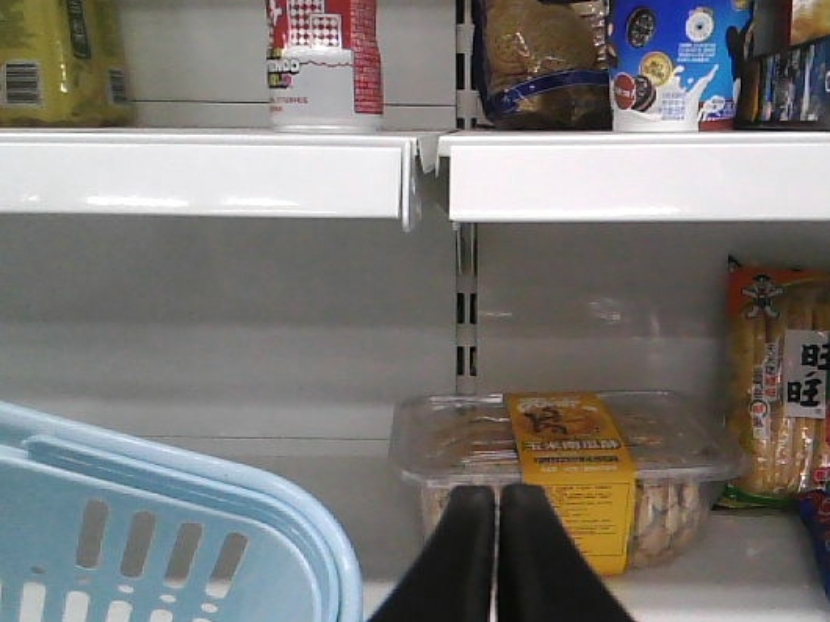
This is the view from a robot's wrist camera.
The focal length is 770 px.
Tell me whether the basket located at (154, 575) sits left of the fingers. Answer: Yes
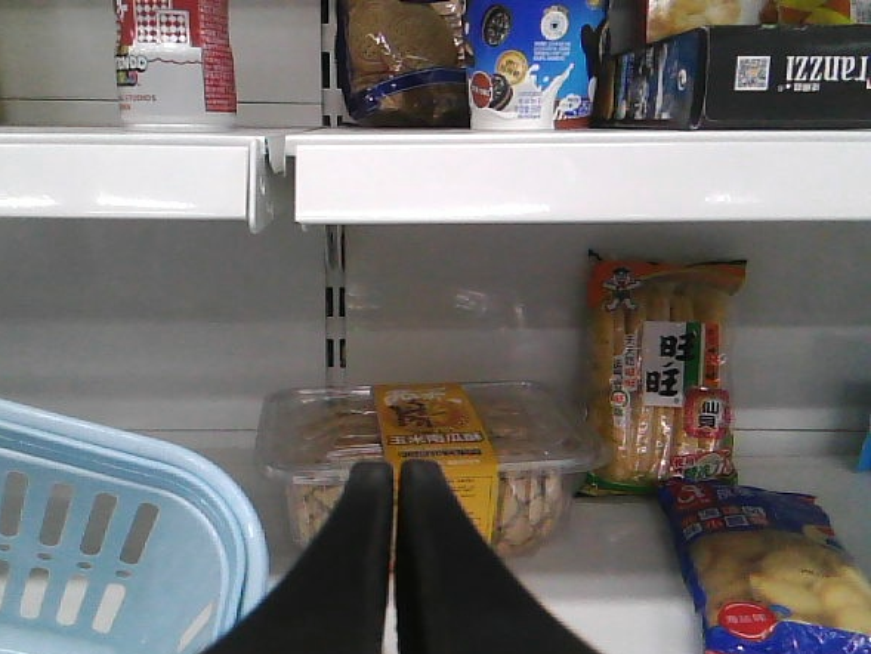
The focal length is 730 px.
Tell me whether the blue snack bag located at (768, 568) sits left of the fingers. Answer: No
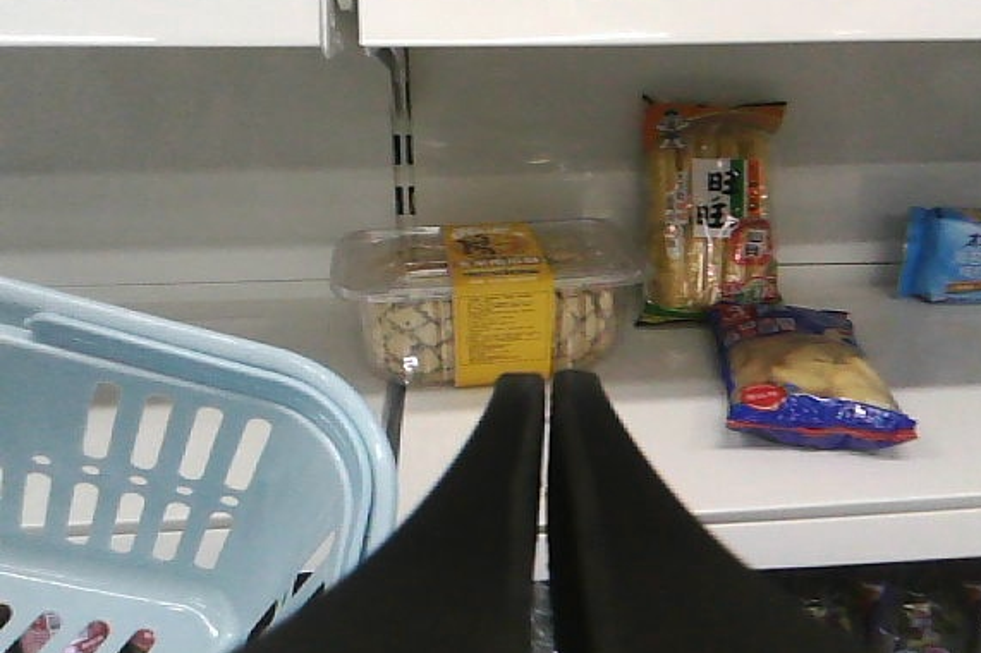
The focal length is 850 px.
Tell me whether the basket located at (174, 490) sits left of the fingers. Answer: Yes
